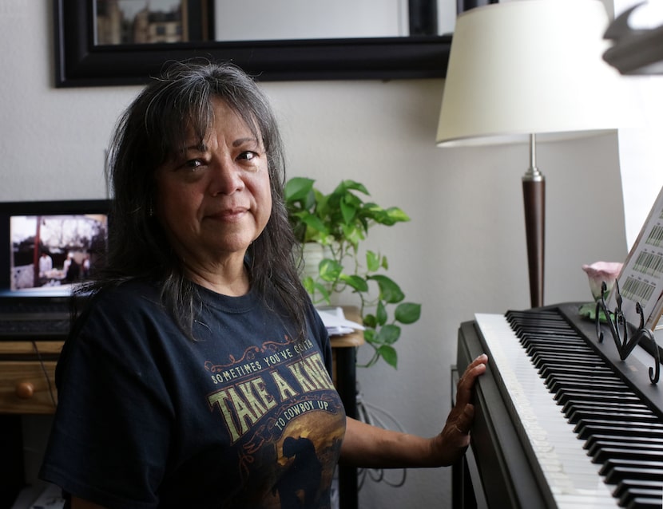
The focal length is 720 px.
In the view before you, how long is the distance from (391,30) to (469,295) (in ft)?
2.44

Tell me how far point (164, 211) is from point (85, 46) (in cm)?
113

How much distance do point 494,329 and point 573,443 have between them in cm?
57

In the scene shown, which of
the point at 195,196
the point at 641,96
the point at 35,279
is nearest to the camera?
the point at 195,196

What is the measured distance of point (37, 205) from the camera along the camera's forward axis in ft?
6.05

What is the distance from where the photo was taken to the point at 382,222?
180cm

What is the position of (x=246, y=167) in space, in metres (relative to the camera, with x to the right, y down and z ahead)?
(-0.12, -0.13, 1.06)

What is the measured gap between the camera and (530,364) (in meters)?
1.03

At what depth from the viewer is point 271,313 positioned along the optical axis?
1.12m

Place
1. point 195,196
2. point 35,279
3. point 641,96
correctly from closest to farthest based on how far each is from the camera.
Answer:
1. point 195,196
2. point 641,96
3. point 35,279

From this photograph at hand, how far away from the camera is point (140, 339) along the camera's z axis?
92 cm

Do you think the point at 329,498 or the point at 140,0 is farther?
the point at 140,0

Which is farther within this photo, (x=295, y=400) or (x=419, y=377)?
(x=419, y=377)

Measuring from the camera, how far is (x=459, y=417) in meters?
1.05

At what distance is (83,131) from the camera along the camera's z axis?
78.9 inches

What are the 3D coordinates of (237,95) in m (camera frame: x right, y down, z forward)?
(-0.14, -0.23, 1.05)

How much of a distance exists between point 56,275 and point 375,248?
842mm

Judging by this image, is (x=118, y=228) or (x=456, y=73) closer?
(x=118, y=228)

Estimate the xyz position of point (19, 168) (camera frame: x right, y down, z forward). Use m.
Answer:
(-0.87, -0.24, 2.02)

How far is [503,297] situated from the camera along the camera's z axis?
6.49 ft

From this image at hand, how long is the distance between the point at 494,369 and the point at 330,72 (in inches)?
44.9

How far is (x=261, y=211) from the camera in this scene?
107 cm

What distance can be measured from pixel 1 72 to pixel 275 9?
2.57ft
